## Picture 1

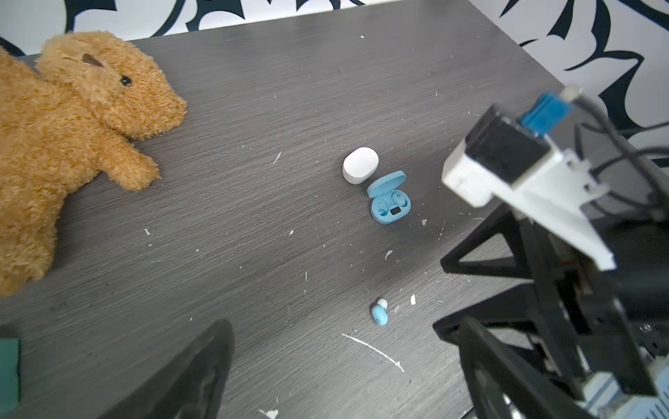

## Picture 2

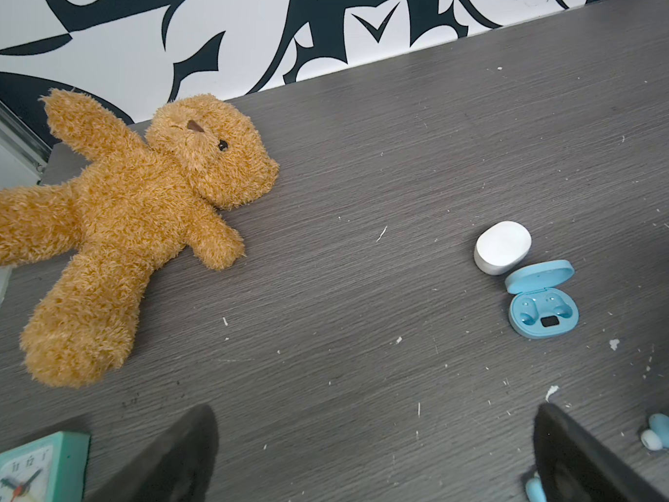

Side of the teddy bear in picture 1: left.
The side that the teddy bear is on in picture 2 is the left.
